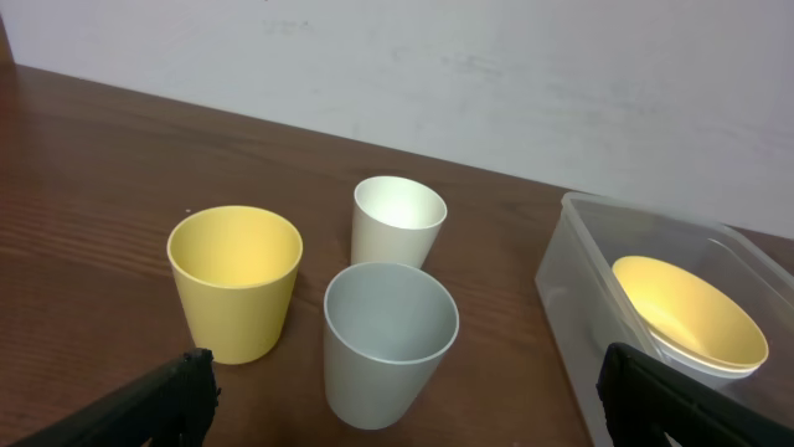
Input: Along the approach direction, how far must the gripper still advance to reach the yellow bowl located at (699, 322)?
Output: Around 206 mm forward.
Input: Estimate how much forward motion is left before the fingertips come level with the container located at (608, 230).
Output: 267 mm or so.
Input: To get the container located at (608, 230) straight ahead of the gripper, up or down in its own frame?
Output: Move the gripper down.
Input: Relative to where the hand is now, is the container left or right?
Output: My answer: right.
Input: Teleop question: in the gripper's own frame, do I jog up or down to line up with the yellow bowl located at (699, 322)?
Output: Go down.
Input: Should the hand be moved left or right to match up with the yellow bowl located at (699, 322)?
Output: Right for the yellow bowl located at (699, 322).
